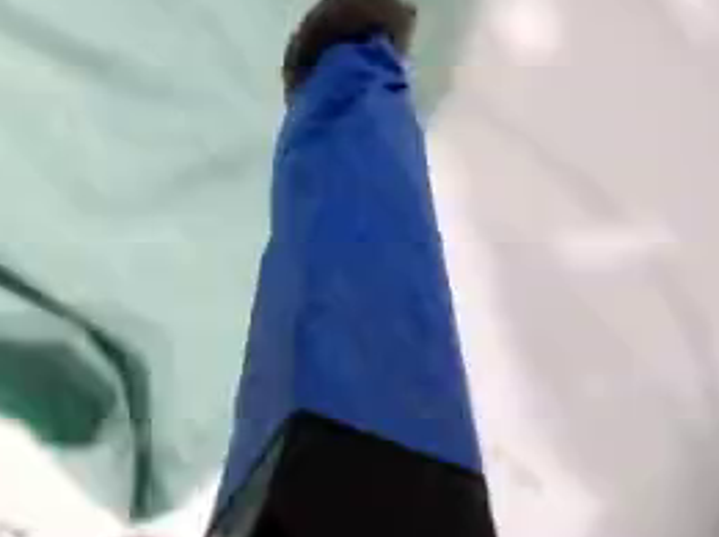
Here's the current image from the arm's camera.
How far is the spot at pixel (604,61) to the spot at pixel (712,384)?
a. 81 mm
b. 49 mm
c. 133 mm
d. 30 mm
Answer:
a
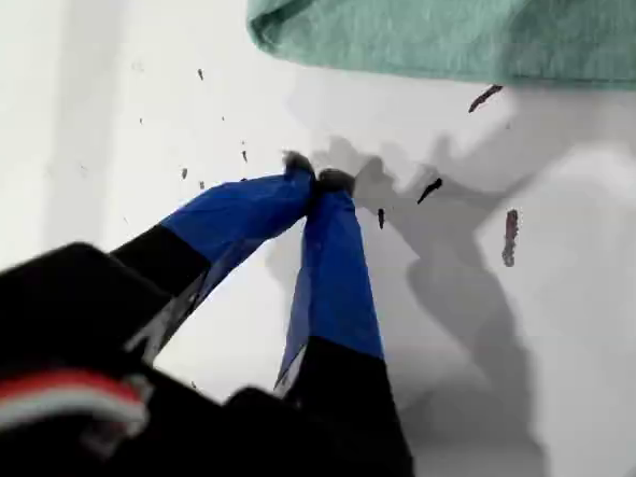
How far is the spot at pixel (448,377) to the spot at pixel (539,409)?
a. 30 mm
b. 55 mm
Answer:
a
